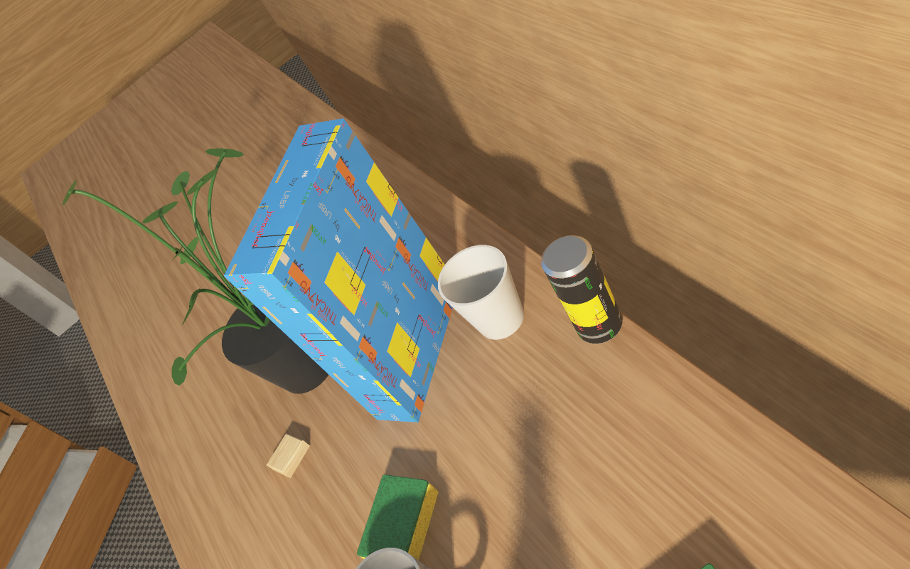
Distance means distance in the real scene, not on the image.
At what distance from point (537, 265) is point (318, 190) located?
0.33 metres

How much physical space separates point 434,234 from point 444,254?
4.6 centimetres

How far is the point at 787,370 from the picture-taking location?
94.6 cm

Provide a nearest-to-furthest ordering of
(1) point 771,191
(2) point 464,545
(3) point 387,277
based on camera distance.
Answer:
1. (1) point 771,191
2. (2) point 464,545
3. (3) point 387,277

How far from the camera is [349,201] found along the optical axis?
75.8cm

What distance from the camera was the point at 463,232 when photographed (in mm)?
1019

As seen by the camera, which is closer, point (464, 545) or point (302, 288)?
point (302, 288)

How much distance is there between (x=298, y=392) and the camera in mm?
966

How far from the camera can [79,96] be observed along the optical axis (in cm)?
287.1

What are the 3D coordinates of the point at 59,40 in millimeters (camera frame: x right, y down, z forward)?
(-1449, -894, 2735)

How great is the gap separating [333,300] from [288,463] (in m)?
0.26

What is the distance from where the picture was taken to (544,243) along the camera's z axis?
4.651ft

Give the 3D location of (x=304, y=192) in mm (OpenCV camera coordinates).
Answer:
(-142, -87, 705)

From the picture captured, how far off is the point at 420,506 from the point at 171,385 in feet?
1.63

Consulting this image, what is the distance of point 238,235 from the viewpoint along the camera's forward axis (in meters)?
1.24

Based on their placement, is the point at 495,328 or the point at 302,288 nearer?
the point at 302,288

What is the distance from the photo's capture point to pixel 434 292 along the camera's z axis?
90.7cm
